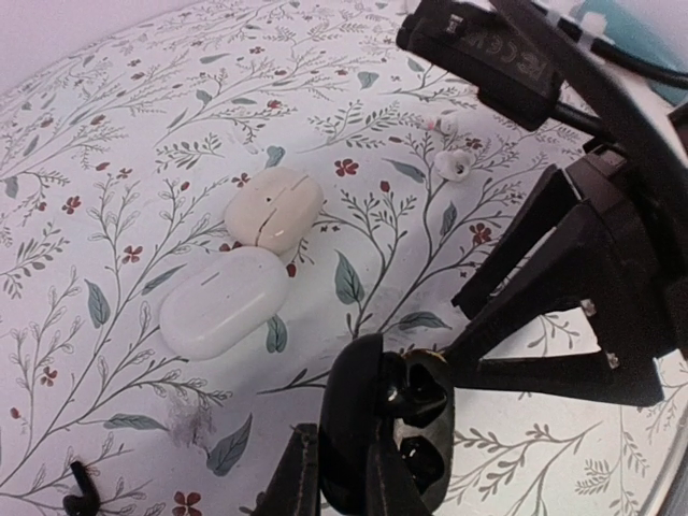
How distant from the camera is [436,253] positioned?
202mm

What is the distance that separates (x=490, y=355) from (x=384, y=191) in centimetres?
11.6

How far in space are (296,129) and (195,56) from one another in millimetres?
180

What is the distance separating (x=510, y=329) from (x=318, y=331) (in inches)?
3.77

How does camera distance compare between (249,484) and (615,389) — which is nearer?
(615,389)

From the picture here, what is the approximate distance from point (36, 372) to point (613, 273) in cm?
25.3

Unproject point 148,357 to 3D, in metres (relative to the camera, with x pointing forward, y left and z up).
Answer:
(0.160, 0.095, -0.051)

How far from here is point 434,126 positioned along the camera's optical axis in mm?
264

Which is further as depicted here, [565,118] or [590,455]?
[590,455]

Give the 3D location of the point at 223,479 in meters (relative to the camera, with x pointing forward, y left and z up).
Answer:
(0.132, 0.051, -0.098)

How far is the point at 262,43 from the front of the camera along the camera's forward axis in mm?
340

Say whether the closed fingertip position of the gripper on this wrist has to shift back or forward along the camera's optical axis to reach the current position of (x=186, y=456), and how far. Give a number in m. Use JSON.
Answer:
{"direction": "forward", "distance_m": 0.043}

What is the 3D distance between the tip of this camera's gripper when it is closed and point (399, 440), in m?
0.017

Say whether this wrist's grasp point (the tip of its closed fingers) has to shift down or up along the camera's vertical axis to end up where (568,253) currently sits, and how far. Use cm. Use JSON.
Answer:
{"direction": "up", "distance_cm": 5.2}

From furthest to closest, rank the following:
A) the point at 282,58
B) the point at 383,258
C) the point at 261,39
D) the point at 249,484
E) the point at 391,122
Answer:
the point at 261,39, the point at 282,58, the point at 391,122, the point at 383,258, the point at 249,484

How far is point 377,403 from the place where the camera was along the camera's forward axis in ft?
0.291

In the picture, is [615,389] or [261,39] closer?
[615,389]

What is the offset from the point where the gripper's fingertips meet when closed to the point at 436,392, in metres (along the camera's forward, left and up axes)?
(0.013, -0.030, 0.008)

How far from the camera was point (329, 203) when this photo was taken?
0.218 meters

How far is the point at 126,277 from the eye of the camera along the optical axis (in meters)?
0.183

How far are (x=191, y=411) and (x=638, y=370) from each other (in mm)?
172

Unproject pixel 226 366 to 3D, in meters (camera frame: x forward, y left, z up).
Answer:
(0.162, 0.054, -0.053)

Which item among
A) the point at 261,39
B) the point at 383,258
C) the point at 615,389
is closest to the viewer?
the point at 615,389

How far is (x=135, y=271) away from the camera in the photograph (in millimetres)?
186

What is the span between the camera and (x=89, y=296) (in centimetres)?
17.5

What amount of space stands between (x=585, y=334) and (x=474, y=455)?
9.7cm

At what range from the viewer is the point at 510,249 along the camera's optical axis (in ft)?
0.487
